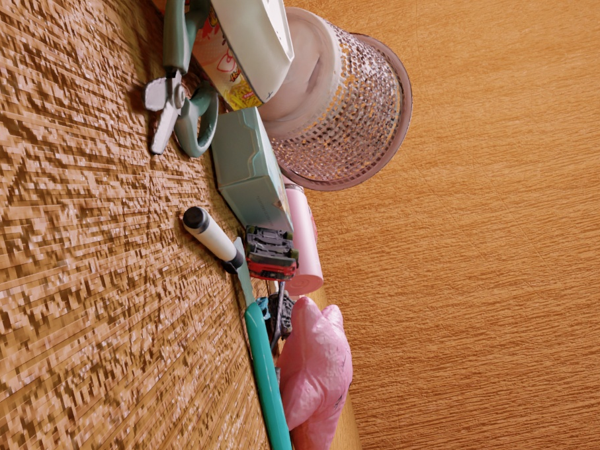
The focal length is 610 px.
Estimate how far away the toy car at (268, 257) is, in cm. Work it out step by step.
Edges: (272, 229), (272, 280)
Actual span across the view ≈ 4.9 cm
Apparent span = 280 − 229 = 51 px
Depth = focal length × actual span ÷ apparent span = 610 × 4.9 ÷ 51 = 58.6 cm
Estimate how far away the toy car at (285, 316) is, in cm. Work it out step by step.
Edges: (286, 290), (282, 339)
Actual span across the view ≈ 5.7 cm
Apparent span = √((286 − 282)² + (339 − 290)²) = 49 px
Depth = focal length × actual span ÷ apparent span = 610 × 5.7 ÷ 49 = 71.0 cm
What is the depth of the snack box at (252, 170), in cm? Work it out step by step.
Edges: (232, 111), (260, 227)
Actual span across the view ≈ 12.4 cm
Apparent span = √((260 − 232)² + (227 − 111)²) = 119 px
Depth = focal length × actual span ÷ apparent span = 610 × 12.4 ÷ 119 = 63.6 cm
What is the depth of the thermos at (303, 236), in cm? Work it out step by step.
Edges: (293, 182), (296, 298)
Actual span across the view ≈ 17.1 cm
Apparent span = √((296 − 293)² + (298 − 182)²) = 116 px
Depth = focal length × actual span ÷ apparent span = 610 × 17.1 ÷ 116 = 89.9 cm
